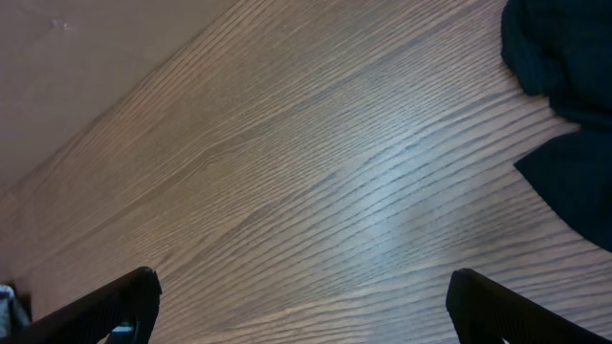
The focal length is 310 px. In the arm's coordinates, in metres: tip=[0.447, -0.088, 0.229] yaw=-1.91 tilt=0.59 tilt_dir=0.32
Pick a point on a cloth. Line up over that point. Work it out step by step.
Cloth: pixel (556, 30)
Where the gripper would land: (393, 212)
Error right in the image ~ 0.129 m
Error up in the image ~ 0.152 m
Image right, in the arm's axes = (cos(yaw), sin(yaw)) = (cos(-1.91), sin(-1.91)) = (-0.333, -0.943)
Image up, in the arm's axes = (-sin(yaw), cos(yaw)) = (0.943, -0.333)
Move = error right * image right + error up * image up = 0.129 * (-0.333, -0.943) + 0.152 * (0.943, -0.333) = (0.100, -0.172) m
New position = tip + move = (0.447, -0.088) + (0.100, -0.172) = (0.547, -0.260) m
Length of the move = sqrt(0.100**2 + (-0.172)**2) = 0.199 m
Lined up to begin with (within 0.02 m)? 0.199 >= 0.02, so no
